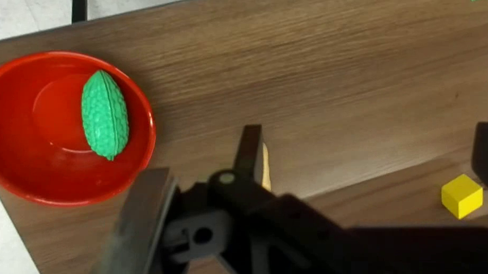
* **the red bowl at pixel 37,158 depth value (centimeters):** 40.0
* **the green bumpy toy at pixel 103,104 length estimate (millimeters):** 94
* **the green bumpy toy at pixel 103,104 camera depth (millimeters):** 380
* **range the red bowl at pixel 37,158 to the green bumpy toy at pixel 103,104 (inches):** 3.9
